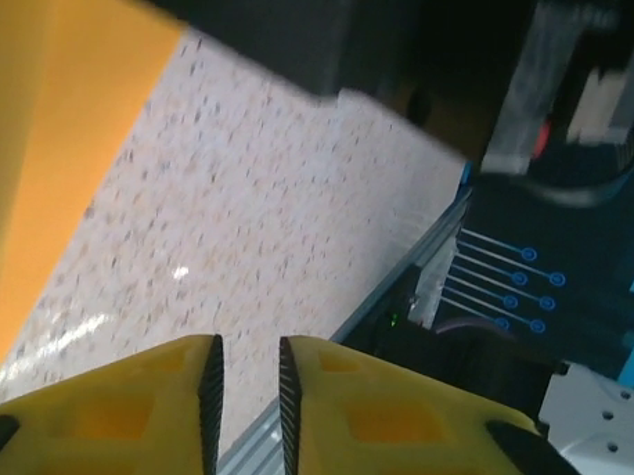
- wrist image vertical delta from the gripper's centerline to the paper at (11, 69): 40 mm up
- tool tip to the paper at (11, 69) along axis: 37 mm
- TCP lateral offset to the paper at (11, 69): 49 mm to the left
